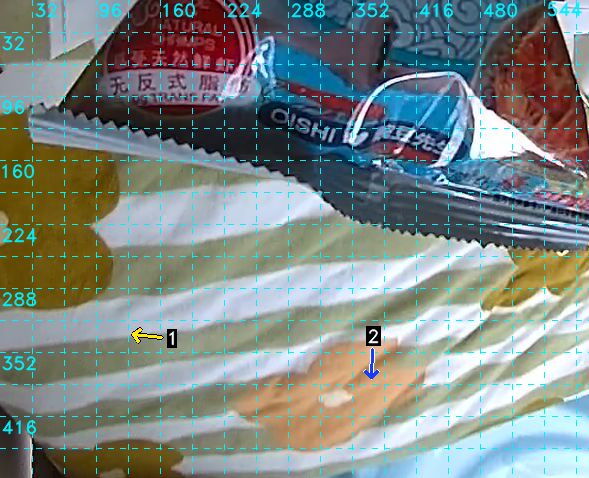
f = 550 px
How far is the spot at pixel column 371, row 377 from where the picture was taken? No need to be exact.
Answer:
approx. 80 centimetres
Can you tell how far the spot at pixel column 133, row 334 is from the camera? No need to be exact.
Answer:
approx. 64 centimetres
